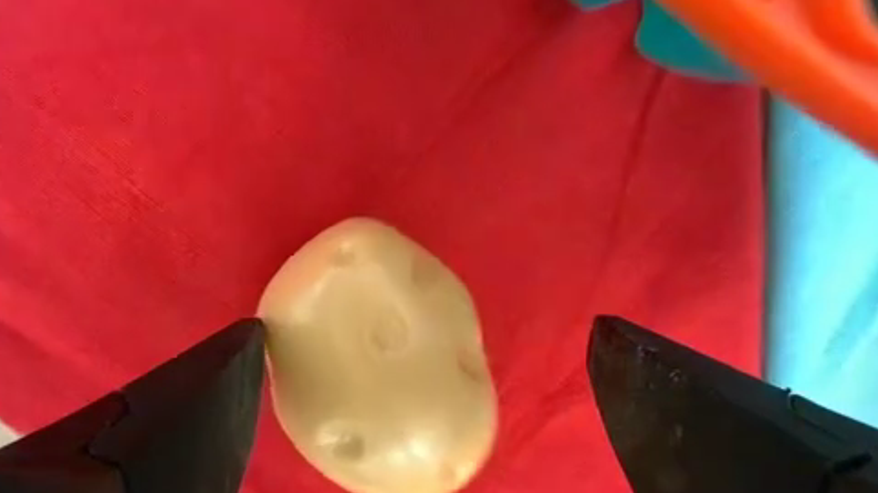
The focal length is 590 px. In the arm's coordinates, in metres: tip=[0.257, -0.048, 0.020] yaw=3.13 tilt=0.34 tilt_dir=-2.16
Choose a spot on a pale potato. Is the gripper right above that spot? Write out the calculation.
Pale potato: at (380, 360)
Where the gripper would land: (412, 343)
Error right in the image ≈ -0.007 m
Error up in the image ≈ -0.002 m
Image right, in the arm's axes = (cos(yaw), sin(yaw)) = (cos(3.13), sin(3.13)) = (-1.000, 0.012)
Image up, in the arm's axes = (-sin(yaw), cos(yaw)) = (-0.012, -1.000)
Move = error right × image right + error up × image up = -0.007 × (-1.000, 0.012) + (-0.002) × (-0.012, -1.000) = (0.007, 0.002) m
New position = tip + move = (0.257, -0.048) + (0.007, 0.002) = (0.264, -0.046) m
Length of the move = √(0.007² + 0.002²) = 0.007 m
Lined up (within 0.02 m)? 0.007 < 0.02, so yes
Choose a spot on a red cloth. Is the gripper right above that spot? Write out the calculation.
Red cloth: at (42, 123)
Where the gripper would land: (412, 343)
Error right in the image ≈ -0.069 m
Error up in the image ≈ 0.042 m
Image right, in the arm's axes = (cos(yaw), sin(yaw)) = (cos(3.13), sin(3.13)) = (-1.000, 0.012)
Image up, in the arm's axes = (-sin(yaw), cos(yaw)) = (-0.012, -1.000)
Move = error right × image right + error up × image up = -0.069 × (-1.000, 0.012) + 0.042 × (-0.012, -1.000) = (0.068, -0.043) m
New position = tip + move = (0.257, -0.048) + (0.068, -0.043) = (0.325, -0.091) m
Length of the move = √(0.068² + (-0.043)²) = 0.080 m
Lined up (within 0.02 m)? 0.080 ≥ 0.02, so no
